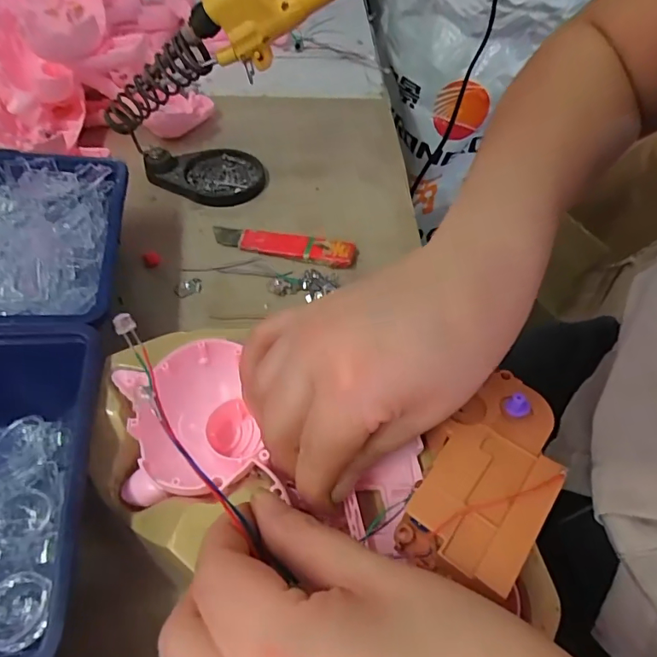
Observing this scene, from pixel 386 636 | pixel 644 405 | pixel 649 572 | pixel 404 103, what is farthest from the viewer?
pixel 404 103

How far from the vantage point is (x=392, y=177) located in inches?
16.46

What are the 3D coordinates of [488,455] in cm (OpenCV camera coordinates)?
(6.5, 5.1, 19.6)

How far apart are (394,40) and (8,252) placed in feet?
2.21

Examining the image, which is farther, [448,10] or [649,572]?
[448,10]

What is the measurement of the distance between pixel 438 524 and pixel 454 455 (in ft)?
0.10

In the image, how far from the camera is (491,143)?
0.868ft

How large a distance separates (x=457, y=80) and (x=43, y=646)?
75.4 cm

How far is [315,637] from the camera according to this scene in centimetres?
11.3

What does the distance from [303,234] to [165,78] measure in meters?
0.14

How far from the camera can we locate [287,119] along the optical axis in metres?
0.46

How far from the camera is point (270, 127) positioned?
452mm

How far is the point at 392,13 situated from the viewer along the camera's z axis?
764mm

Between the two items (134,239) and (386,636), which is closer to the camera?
(386,636)

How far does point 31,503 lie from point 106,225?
15.3 cm

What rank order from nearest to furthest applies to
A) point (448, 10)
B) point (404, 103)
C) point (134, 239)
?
point (134, 239), point (448, 10), point (404, 103)

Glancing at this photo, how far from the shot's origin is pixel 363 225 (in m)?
0.38

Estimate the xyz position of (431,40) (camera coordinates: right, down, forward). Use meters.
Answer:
(0.146, -0.410, 0.689)

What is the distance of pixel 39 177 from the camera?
298mm

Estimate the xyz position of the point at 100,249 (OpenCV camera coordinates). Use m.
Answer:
(-0.129, -0.045, 0.274)

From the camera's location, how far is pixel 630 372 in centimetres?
24.0

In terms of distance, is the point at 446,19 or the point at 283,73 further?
the point at 446,19

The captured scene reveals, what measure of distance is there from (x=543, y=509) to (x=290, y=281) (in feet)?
0.71
